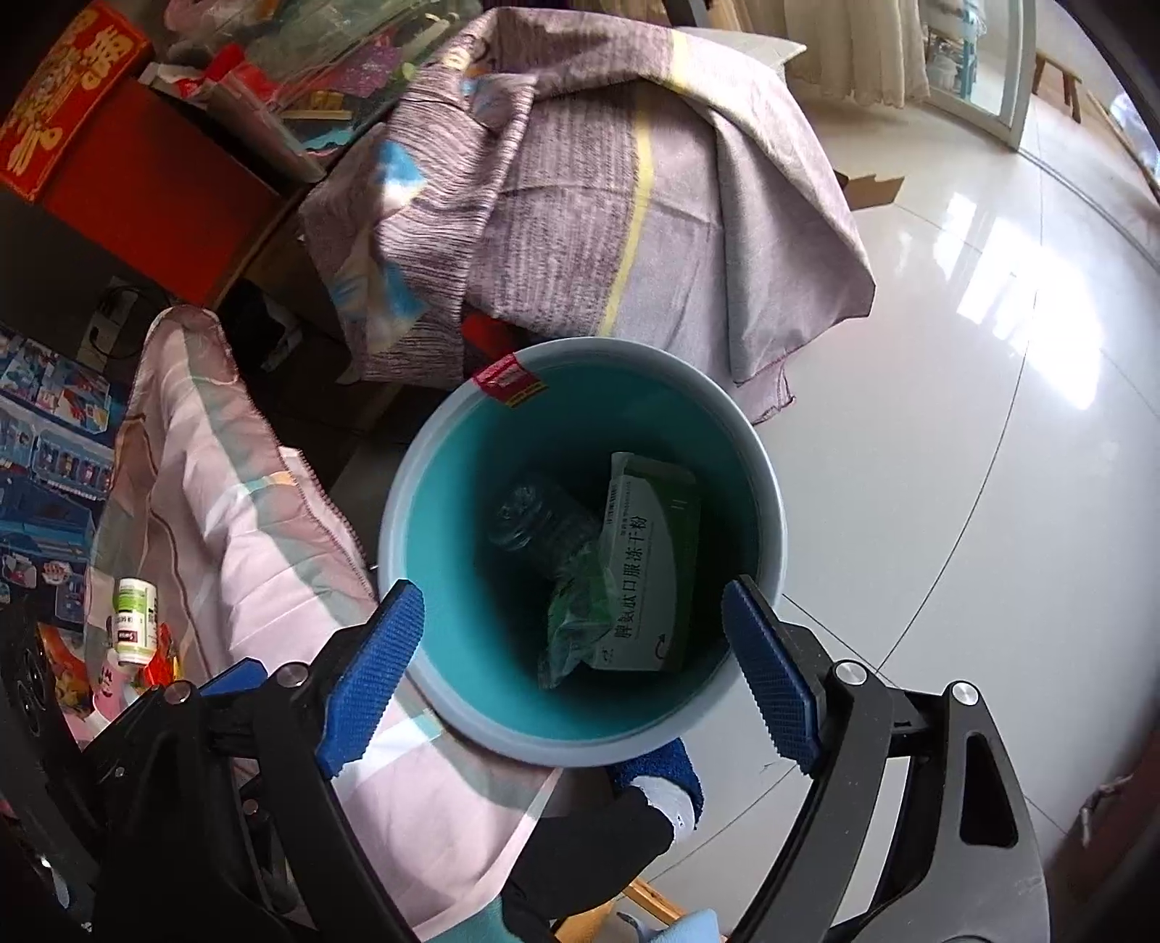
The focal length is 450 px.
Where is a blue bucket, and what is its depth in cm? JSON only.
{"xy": [614, 394], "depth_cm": 27.6}
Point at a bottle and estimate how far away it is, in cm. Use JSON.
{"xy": [541, 525], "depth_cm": 32.5}
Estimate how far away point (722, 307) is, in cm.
39.1
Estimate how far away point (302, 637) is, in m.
0.199
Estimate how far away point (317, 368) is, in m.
0.614
